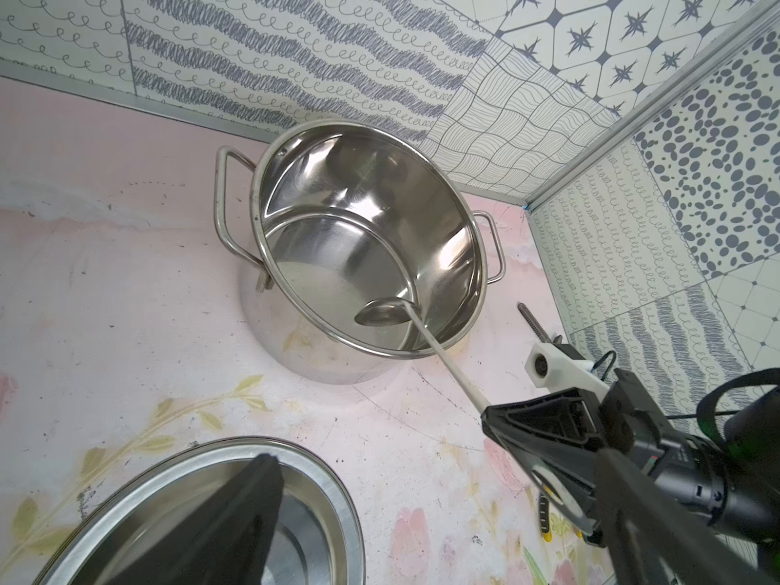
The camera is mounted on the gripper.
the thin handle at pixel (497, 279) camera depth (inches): 16.5
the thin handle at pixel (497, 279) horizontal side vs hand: right
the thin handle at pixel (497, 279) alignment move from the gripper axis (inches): 3.0 to the right, 3.7 down
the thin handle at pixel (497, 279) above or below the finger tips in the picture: above
